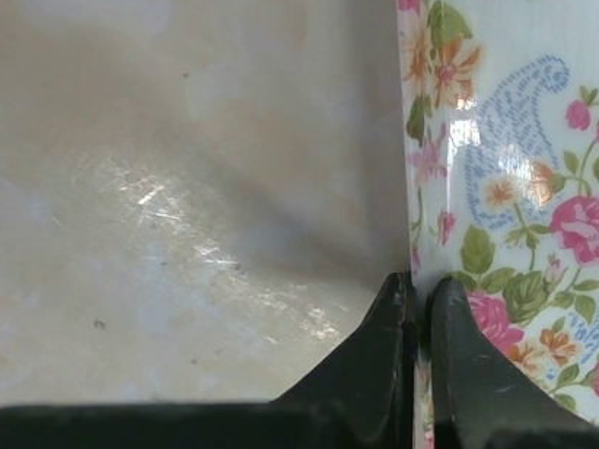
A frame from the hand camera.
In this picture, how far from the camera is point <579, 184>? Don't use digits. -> One hundred thirty-two millimetres
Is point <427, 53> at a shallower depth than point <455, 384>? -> No
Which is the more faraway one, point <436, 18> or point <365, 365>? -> Point <436, 18>
